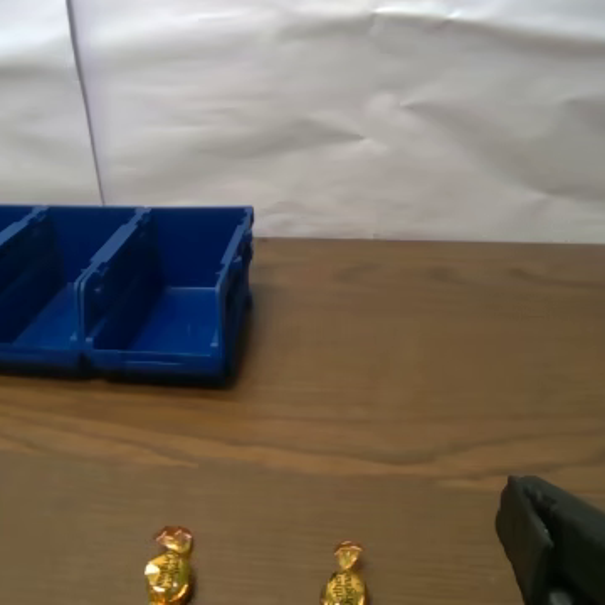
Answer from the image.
Query: Going by the picture from the wrist, should the gripper shift up or shift down to point at the gold candy at column 168, row 572?
Result: Down.
Query: Report the distance the gold candy at column 168, row 572 lies ahead of the fingertips along the gripper's heading.
Result: 95 mm.
Query: Tell me whether the gold candy at column 168, row 572 sits left of the fingers. (yes/no)
Result: Yes.
